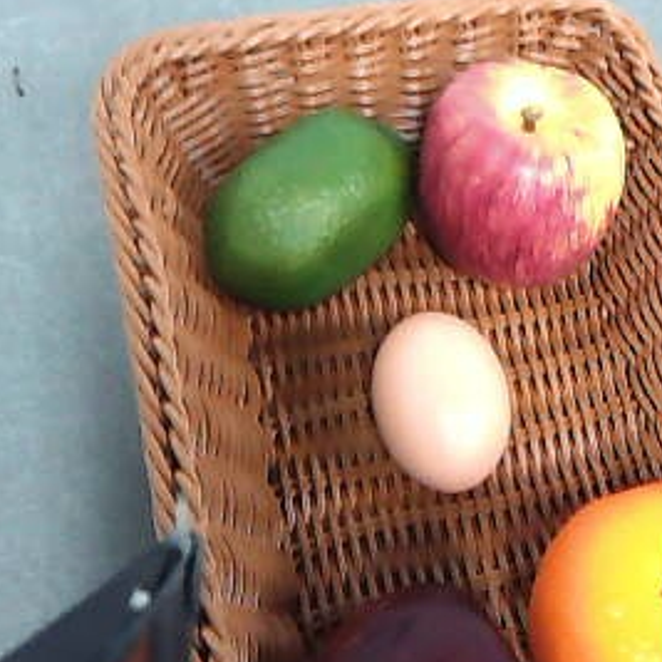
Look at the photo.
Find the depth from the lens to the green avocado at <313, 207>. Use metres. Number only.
0.361
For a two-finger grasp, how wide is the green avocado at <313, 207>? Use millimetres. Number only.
53
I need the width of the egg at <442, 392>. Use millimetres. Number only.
43
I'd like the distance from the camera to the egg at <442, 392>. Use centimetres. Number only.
34.7
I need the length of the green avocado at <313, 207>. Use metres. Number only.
0.078
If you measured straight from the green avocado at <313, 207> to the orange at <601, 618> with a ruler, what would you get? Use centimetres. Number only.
15.4
